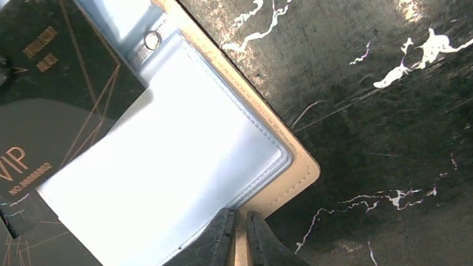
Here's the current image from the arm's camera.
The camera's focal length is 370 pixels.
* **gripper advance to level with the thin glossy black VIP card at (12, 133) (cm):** 2.3
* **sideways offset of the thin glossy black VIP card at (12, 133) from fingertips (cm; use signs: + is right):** -8.9
